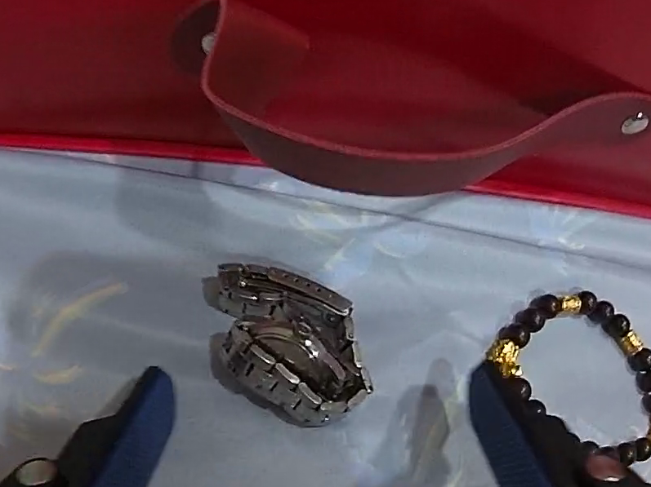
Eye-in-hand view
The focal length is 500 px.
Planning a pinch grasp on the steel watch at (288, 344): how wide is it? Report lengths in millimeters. 35 mm
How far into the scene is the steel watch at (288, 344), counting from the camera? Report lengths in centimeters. 12 cm
